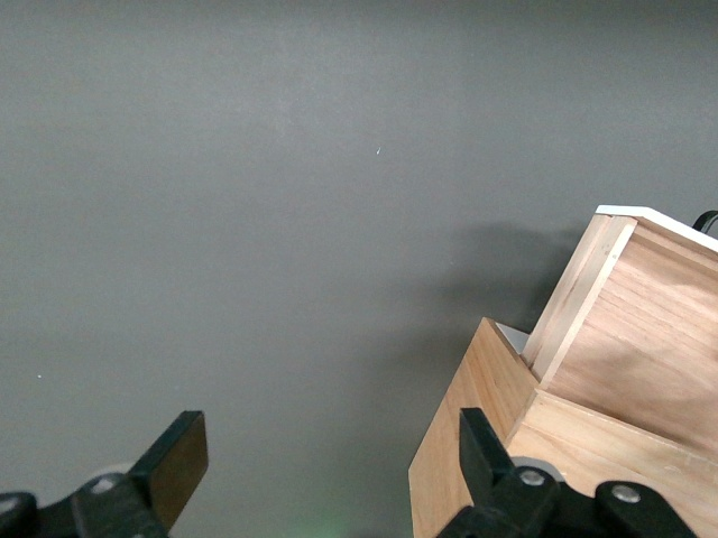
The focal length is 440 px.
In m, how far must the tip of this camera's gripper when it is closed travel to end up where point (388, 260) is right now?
0.404

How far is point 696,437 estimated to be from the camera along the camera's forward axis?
461mm

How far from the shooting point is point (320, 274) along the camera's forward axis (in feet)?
1.856

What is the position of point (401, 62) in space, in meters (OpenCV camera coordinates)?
(0.045, -0.248, 0.506)

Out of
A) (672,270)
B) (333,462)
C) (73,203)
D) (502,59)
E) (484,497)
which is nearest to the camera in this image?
(484,497)

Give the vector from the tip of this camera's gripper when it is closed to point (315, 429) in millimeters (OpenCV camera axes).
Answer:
(-56, 160, 452)

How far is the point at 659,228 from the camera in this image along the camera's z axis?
375 mm

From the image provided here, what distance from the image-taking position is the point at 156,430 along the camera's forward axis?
62.9 centimetres

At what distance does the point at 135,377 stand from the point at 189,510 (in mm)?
228

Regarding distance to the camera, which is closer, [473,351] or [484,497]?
[484,497]

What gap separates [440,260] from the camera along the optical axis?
555 mm

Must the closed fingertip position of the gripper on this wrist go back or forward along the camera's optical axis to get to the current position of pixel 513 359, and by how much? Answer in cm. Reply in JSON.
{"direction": "forward", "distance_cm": 27.4}

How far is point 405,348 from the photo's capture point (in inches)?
22.95

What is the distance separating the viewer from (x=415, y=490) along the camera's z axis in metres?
0.574

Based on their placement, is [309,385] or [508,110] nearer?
[508,110]

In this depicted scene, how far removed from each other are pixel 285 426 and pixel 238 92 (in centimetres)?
44.9

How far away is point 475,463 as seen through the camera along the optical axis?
5.14 inches

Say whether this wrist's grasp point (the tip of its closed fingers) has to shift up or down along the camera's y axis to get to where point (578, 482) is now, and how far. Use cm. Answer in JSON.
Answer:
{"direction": "down", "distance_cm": 11.8}

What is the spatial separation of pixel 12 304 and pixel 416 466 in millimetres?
603

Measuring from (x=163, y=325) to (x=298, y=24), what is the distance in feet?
1.387

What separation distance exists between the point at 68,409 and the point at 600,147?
0.803 meters

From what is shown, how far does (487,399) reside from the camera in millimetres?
454

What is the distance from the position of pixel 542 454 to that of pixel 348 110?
1.372 feet

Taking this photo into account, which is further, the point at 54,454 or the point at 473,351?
the point at 54,454

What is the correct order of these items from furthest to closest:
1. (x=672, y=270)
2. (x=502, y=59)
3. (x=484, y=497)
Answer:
(x=502, y=59) > (x=672, y=270) > (x=484, y=497)

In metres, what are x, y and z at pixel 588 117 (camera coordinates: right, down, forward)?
(0.267, -0.185, 0.510)

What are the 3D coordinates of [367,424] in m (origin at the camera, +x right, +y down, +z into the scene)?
(0.007, 0.212, 0.611)
